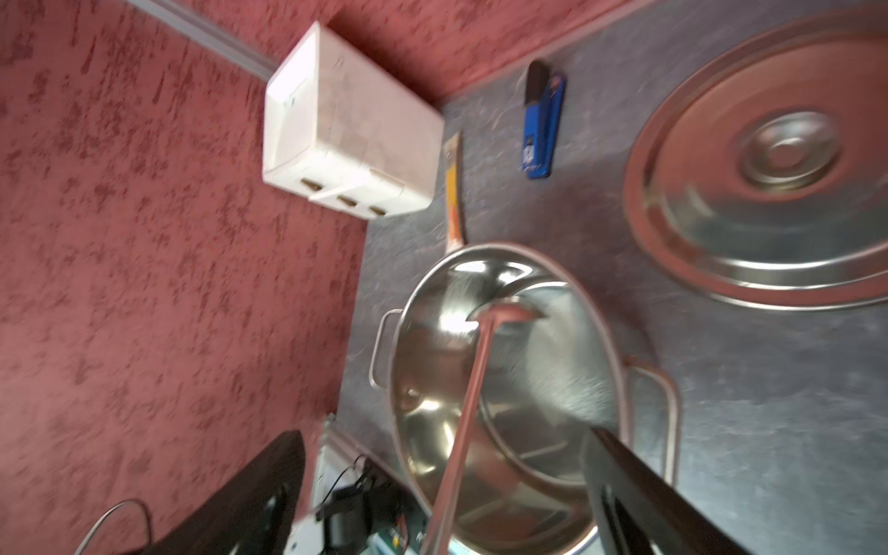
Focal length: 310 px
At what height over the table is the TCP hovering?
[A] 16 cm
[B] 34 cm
B
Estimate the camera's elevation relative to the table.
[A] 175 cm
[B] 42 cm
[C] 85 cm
B
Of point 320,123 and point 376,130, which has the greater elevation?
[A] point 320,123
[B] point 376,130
A
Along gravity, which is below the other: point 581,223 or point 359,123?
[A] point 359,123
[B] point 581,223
B
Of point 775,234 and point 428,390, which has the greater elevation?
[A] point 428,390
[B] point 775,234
A
